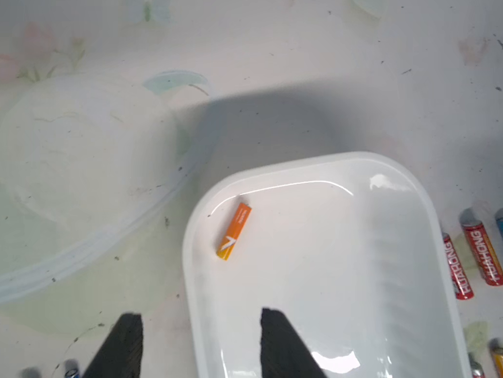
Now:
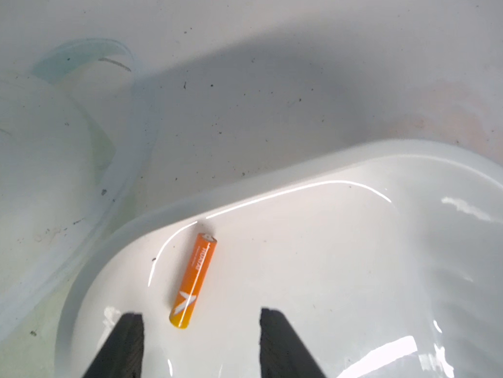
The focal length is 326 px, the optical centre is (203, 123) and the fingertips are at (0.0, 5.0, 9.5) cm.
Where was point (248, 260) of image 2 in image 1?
[269, 223]
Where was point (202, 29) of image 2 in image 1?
[255, 78]
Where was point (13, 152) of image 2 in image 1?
[121, 134]
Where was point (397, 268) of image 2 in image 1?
[353, 237]
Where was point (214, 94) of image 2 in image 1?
[258, 118]
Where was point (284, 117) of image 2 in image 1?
[298, 139]
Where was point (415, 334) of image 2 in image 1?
[359, 278]
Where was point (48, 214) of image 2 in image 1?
[140, 177]
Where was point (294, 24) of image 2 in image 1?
[309, 85]
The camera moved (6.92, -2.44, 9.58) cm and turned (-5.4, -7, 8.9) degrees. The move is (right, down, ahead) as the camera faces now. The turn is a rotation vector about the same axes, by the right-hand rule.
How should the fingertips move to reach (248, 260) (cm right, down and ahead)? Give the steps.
Match in image 1: (269, 223)
Lens distortion: small
Without the rotation = (269, 223) rotated by (5.4, 7, -8.9) degrees = (322, 179)
Shift in y = 179 - 260 = -81 px
Pixels from centre = 179 - 123 = 56 px
Depth = (focal length × move down - pixels from centre × move ahead) / shift = (326 × (-2.44) - 56 × 9.58) / (-81) = (-795.44 - 536.48) / (-81) = -1331.92 / (-81) = 16.4 cm
Right of the camera ≈ 2.3 cm
Down from the camera ≈ 6.4 cm
From the fingertips = (right, down, depth) - fingertips = (2.3, 6.4, 16.4) - (0.0, 5.0, 9.5) = (2.3, 1.4, 6.9) cm
Between the fingers? no
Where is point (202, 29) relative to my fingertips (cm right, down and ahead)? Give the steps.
Match in image 1: (255, 78)
Lens distortion: small
Without the rotation = (255, 78) rotated by (5.4, 7, -8.9) degrees = (288, 34)
Shift in x = 288 - 202 = 86 px
Pixels from centre = 288 - 203 = 85 px
Depth = (focal length × move right - pixels from centre × move ahead) / shift = (326 × 6.92 - 85 × 9.58) / 86 = (2255.92 - 814.3) / 86 = 1441.62 / 86 = 16.8 cm
Right of the camera ≈ 0.0 cm
Down from the camera ≈ -4.5 cm
From the fingertips = (right, down, depth) - fingertips = (0.0, -4.5, 16.8) - (0.0, 5.0, 9.5) = (0.0, -9.5, 7.3) cm
Between the fingers? no
